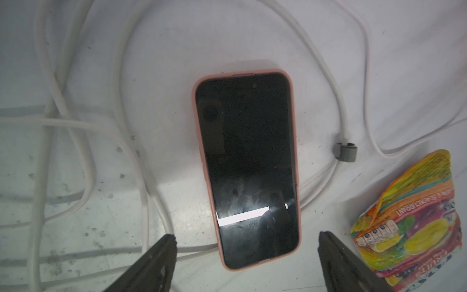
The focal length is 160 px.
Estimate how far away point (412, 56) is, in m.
0.152
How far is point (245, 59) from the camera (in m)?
0.119
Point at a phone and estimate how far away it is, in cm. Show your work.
Location: (242, 102)
Endpoints: (239, 72), (266, 260)
Size in pixels = sqrt((266 - 239)**2 + (260 - 72)**2) = 190 px
Actual size ~ 15.2 cm
Distance = focal length * actual size / size in pixels = 160 * 15.2 / 190 = 12.8 cm
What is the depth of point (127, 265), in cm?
13.1
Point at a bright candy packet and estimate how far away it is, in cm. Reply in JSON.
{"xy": [406, 234], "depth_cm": 16.2}
